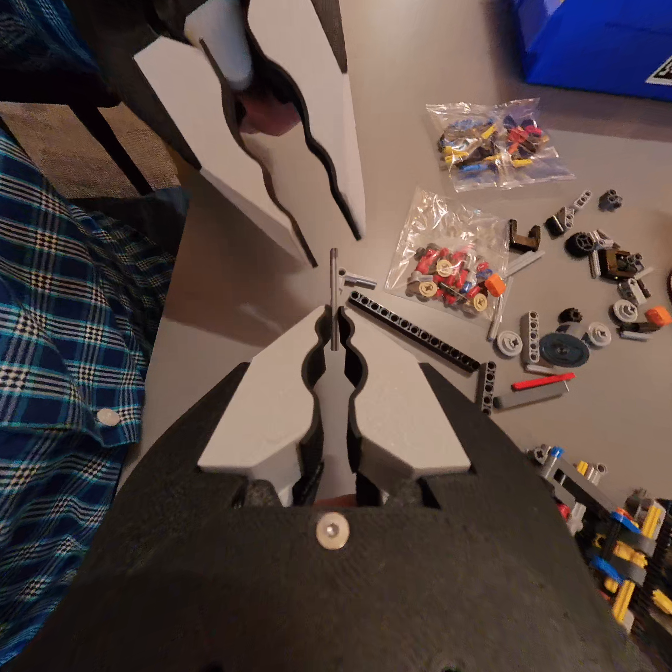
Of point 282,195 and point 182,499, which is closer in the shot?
point 182,499

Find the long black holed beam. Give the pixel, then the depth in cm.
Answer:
[411, 333], 19.6 cm

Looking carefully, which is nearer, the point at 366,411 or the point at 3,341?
the point at 366,411

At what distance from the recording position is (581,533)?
17.2cm

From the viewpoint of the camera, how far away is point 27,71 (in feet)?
0.654

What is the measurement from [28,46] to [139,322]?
18.8 cm

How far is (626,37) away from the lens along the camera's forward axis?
242 millimetres

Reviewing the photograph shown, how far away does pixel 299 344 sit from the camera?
0.103 metres

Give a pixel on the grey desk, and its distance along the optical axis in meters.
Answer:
(225, 327), 0.193 meters

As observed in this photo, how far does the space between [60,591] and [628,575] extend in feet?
1.010

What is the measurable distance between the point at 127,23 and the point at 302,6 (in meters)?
0.065

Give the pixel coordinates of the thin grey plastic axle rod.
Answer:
(334,301)

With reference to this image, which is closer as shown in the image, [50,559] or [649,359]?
[50,559]

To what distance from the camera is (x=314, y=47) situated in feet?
0.362

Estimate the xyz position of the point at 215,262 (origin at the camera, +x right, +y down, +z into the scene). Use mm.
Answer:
(-87, -53, 205)

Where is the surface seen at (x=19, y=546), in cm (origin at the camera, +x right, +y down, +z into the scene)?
(-13.9, 9.2, 12.4)

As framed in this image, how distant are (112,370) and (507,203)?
0.313 m

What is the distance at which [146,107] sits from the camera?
112mm

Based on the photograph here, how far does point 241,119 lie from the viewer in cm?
16.0

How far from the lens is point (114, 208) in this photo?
28.7 centimetres
